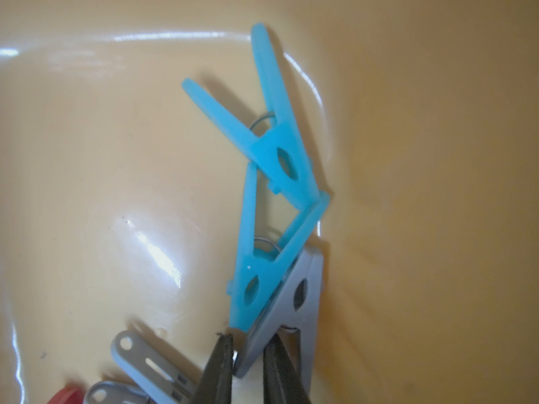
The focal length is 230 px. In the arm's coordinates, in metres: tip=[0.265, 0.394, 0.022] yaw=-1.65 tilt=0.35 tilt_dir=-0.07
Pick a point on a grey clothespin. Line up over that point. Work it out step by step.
Grey clothespin: pixel (298, 297)
Spot straight below the gripper: (249, 343)
Gap right in the picture ≈ 0.018 m
Gap up in the picture ≈ 0.021 m
Picture right, in the arm's axes = (cos(yaw), sin(yaw)) = (cos(-1.65), sin(-1.65)) = (-0.079, -0.997)
Picture up, in the arm's axes = (-sin(yaw), cos(yaw)) = (0.997, -0.079)
Move = gap right · picture right + gap up · picture up = 0.018 · (-0.079, -0.997) + 0.021 · (0.997, -0.079) = (0.020, -0.020) m
Goal = tip + move = (0.265, 0.394) + (0.020, -0.020) = (0.285, 0.374) m
Distance to move = √(0.020² + (-0.020)²) = 0.028 m
Lined up to begin with (within 0.02 m)? 0.028 ≥ 0.02, so no
